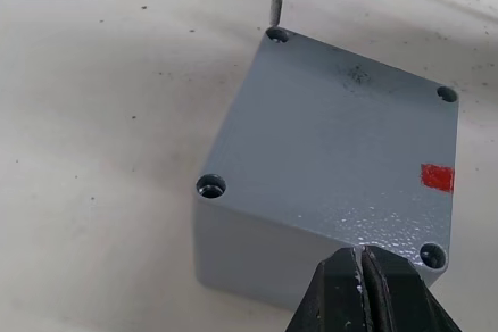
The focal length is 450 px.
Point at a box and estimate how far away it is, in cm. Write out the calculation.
Pixel: (250, 265)
Edges: (214, 146), (449, 228)
Size in the image = √((449 - 214)² + (228 - 146)²) = 249 px
True size ≈ 6.9 cm
Depth = focal length × true size / size in the image = 450 × 6.9 / 249 = 12.5 cm
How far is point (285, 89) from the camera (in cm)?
14.1
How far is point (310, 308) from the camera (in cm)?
7.6
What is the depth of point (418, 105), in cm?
15.0
